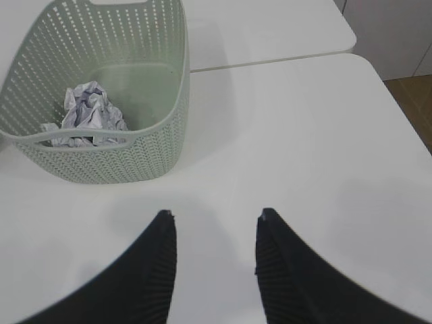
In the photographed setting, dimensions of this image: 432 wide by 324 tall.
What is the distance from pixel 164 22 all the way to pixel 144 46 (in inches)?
1.66

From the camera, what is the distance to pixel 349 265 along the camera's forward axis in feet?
0.89

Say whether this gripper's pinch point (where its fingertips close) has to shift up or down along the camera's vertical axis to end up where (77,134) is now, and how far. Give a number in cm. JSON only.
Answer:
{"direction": "up", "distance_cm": 3.6}

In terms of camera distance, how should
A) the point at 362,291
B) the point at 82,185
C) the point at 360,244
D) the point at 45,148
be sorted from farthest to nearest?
the point at 82,185 → the point at 360,244 → the point at 45,148 → the point at 362,291

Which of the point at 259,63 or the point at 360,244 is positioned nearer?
the point at 360,244

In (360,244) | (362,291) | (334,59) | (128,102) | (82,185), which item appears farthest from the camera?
(334,59)

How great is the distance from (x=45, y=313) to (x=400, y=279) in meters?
0.28

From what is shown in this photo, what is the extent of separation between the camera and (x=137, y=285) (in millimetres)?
73

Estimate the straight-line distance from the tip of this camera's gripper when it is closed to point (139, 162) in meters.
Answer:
0.17

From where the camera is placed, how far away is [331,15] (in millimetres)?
481

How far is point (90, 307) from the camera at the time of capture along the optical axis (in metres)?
0.06

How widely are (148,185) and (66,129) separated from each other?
11.0 cm

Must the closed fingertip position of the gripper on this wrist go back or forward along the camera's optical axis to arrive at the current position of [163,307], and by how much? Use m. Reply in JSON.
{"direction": "back", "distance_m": 0.027}

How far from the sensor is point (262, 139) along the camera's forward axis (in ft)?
1.16

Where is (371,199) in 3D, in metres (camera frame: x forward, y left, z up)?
(0.308, -0.142, -0.046)

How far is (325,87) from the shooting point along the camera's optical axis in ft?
1.30

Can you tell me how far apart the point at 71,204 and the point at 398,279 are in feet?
0.95

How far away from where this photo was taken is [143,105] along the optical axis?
0.38 m

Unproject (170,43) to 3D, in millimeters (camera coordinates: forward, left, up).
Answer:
(405, 57, 129)

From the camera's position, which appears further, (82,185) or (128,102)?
(128,102)

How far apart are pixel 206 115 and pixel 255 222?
5.43 inches

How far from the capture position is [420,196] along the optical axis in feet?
1.01

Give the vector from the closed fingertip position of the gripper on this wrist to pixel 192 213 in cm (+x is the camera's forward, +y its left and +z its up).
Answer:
(18.4, 2.2, -3.4)

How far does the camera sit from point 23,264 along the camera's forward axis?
0.28 metres

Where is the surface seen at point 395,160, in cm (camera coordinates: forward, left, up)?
(33.1, -17.6, -1.2)

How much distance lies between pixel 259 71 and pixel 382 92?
144mm

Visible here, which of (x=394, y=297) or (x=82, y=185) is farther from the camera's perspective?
(x=82, y=185)
